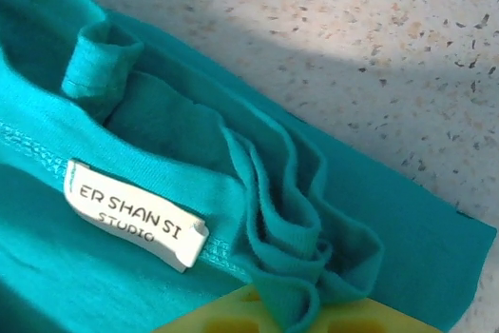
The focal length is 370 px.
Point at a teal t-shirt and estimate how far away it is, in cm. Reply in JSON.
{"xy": [178, 113], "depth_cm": 11.1}
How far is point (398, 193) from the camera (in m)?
0.120
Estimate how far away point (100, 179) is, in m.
0.095
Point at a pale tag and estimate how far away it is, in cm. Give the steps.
Location: (119, 207)
Edge pixels: (65, 177), (201, 251)
Size in pixels = √((201 − 65)² + (251 − 177)²) = 155 px
Physical size ≈ 4.1 cm
Distance = focal length × physical size / size in pixels = 370 × 4.1 / 155 = 9.8 cm
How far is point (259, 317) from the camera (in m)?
0.072
